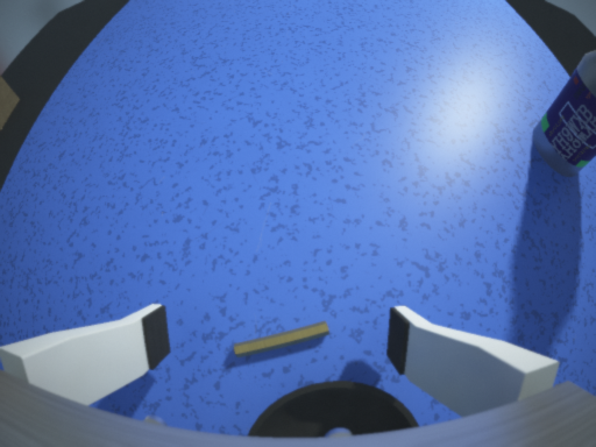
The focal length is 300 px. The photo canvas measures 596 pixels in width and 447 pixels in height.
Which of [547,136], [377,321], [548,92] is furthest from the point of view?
[548,92]

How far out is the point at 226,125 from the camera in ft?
0.634

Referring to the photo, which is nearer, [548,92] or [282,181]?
[282,181]

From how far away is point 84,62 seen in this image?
0.863ft

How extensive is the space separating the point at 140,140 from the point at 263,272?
0.456 feet

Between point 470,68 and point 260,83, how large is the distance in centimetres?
19.2

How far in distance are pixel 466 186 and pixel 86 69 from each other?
395mm

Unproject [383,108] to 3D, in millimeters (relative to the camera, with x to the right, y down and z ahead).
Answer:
(60, -81, 194)

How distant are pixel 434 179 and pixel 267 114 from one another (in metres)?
0.118

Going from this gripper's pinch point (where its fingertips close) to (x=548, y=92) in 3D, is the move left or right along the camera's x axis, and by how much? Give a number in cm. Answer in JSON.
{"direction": "right", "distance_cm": 26.7}

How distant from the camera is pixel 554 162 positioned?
0.540 feet

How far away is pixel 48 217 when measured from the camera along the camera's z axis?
0.565 ft

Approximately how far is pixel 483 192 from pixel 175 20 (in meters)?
0.363

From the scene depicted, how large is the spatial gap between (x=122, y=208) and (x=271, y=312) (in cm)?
11.7

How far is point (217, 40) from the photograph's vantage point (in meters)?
0.244

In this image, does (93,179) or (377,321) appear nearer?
(377,321)

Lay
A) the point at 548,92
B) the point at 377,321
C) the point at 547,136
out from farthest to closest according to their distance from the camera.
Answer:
the point at 548,92
the point at 547,136
the point at 377,321

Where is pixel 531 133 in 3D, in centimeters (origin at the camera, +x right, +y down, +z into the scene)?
(19.1, -7.4, 18.4)

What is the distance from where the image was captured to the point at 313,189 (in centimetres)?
16.9

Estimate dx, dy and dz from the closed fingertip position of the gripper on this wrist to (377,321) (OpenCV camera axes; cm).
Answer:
(4.9, 0.0, 1.5)

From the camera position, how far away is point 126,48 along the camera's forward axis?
0.261 metres

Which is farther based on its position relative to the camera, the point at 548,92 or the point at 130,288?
the point at 548,92

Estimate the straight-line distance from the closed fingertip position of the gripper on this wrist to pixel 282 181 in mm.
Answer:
88

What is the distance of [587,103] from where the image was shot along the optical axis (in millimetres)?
116

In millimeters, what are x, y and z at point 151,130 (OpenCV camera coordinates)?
(-109, -69, 197)

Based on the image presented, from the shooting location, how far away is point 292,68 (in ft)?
0.711
